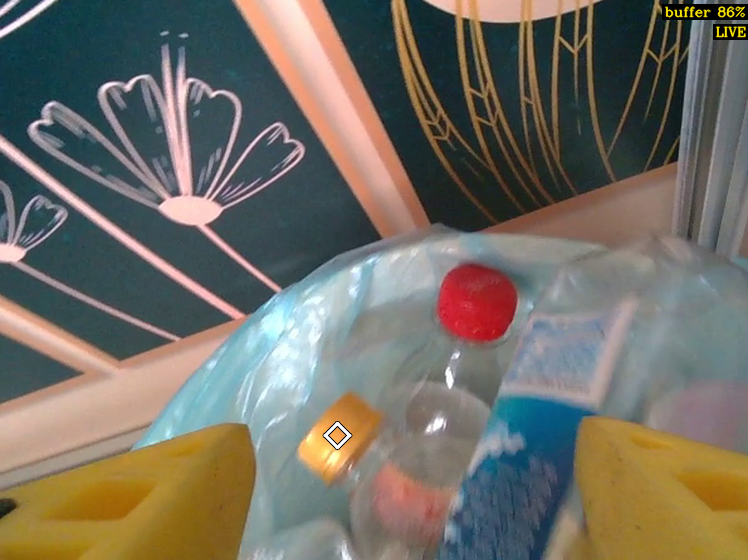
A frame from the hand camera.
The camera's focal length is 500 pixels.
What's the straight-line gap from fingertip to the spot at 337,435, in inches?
Distance is 3.3 in.
